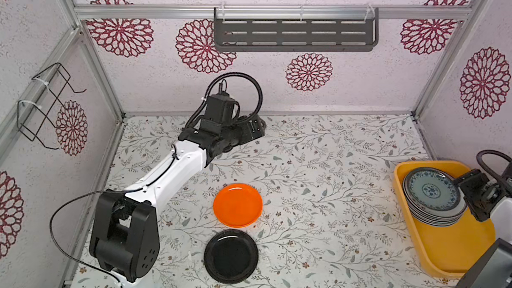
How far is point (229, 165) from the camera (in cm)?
109.1
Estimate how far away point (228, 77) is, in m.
0.696
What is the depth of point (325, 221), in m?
0.955
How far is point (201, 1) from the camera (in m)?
0.948
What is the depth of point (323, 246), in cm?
91.0
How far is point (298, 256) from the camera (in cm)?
88.4
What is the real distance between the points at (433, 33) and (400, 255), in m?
0.714
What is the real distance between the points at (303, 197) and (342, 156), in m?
0.231
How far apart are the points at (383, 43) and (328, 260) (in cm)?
72.3
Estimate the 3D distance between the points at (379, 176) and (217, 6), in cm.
74.9
